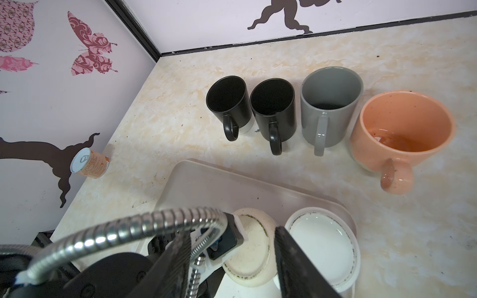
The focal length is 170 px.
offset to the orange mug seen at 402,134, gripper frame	Right by 27.8 cm, down by 2.3 cm, forward by 17.9 cm.
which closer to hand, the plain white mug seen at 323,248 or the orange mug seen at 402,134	The plain white mug.
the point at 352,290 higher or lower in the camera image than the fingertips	Lower.
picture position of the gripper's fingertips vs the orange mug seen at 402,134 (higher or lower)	Lower.
